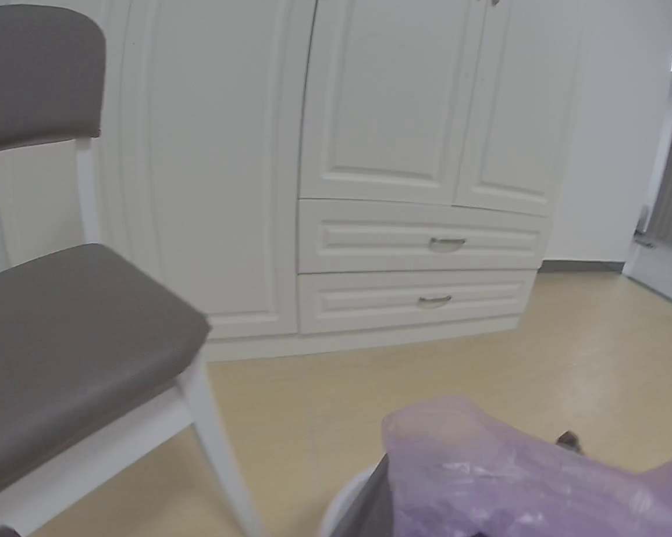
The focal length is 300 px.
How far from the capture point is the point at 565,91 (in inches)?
25.66

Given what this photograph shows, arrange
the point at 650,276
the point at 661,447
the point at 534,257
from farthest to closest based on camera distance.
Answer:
the point at 650,276
the point at 534,257
the point at 661,447

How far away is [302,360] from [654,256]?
4683 mm

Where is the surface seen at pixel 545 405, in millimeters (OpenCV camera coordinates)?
(547, 369, 624)

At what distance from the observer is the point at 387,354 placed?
2.877 ft

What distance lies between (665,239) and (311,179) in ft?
24.10

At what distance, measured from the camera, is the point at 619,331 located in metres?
0.94

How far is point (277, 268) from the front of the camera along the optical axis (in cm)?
75.5

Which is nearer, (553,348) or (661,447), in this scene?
(661,447)

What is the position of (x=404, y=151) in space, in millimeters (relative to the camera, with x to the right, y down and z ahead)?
(152, -283, 688)

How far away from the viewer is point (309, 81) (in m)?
0.60

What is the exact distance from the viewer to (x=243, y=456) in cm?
55.6

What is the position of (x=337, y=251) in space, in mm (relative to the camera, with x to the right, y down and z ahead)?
(2, -43, 757)

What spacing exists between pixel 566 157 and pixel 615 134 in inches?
47.62

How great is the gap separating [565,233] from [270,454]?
1.90 meters

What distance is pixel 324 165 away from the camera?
678 millimetres

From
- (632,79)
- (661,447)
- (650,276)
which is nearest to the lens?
(661,447)

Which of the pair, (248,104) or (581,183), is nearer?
(248,104)

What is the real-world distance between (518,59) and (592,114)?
115.4 cm

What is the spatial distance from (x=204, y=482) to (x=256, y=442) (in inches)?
5.39

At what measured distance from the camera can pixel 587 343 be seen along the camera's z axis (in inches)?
34.39

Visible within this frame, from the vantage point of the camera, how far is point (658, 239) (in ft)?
12.39
